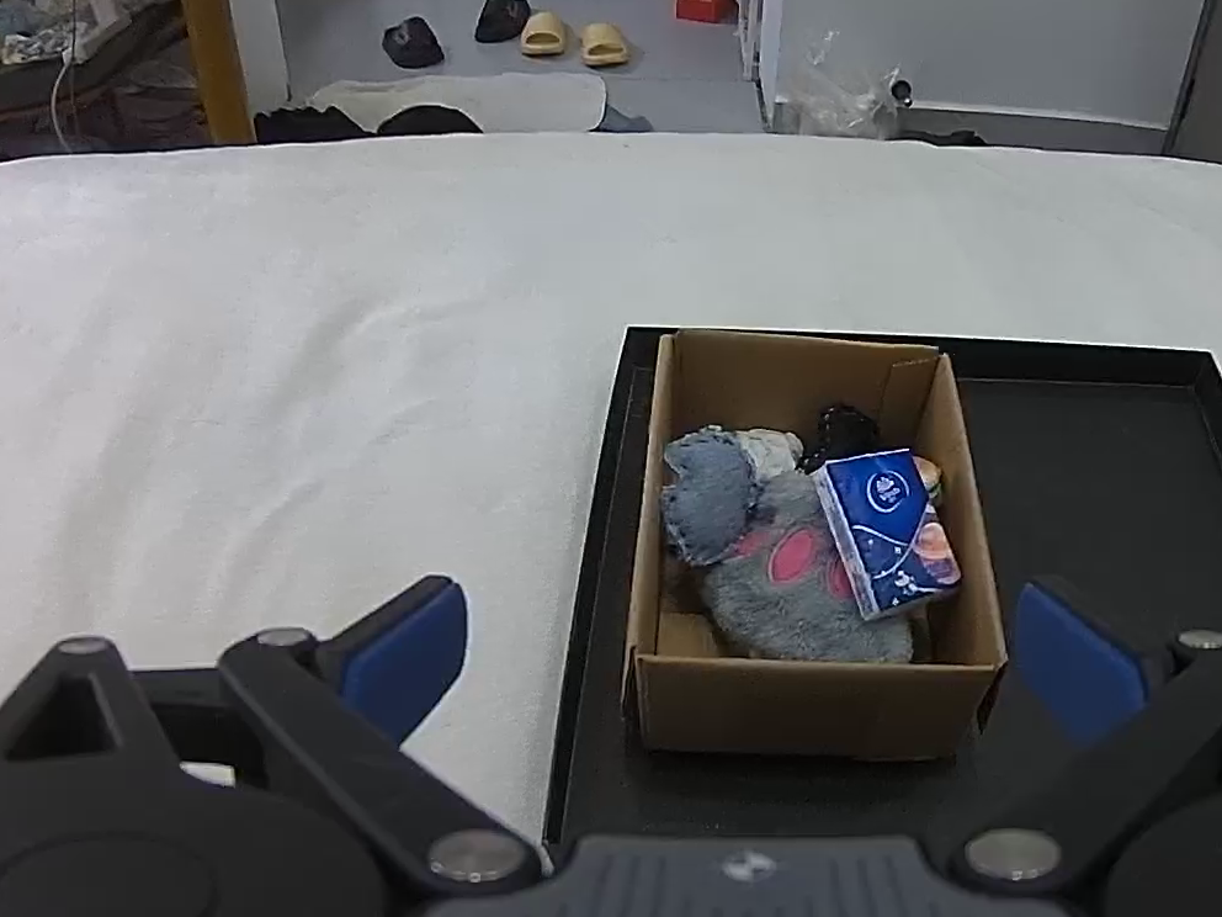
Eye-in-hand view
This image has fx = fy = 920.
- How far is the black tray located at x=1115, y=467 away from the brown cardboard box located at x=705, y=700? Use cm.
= 33
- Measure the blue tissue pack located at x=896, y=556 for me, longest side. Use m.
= 0.07
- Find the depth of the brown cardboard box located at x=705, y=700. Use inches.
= 14
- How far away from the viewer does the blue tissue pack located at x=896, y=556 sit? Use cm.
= 39
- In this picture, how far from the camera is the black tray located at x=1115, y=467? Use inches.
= 22
